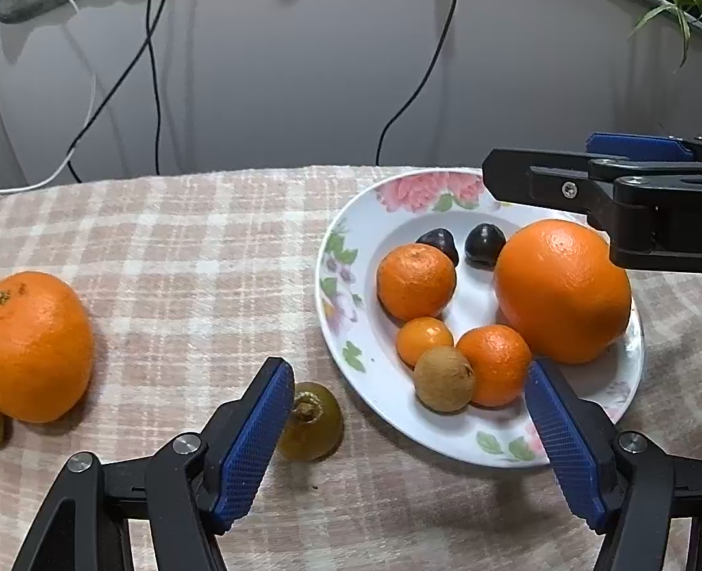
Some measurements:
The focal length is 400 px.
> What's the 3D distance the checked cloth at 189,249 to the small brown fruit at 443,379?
Roughly 16.4 centimeters in a straight line.
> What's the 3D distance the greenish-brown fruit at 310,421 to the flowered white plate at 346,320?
Roughly 4.8 centimeters in a straight line.
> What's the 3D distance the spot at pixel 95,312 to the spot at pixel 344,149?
Roughly 33.3 centimeters in a straight line.
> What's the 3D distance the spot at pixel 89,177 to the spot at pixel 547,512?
Roughly 54.0 centimeters in a straight line.
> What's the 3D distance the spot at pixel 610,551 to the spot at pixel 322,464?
Roughly 13.5 centimeters in a straight line.
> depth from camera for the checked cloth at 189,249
About 22.6 centimeters from the camera.
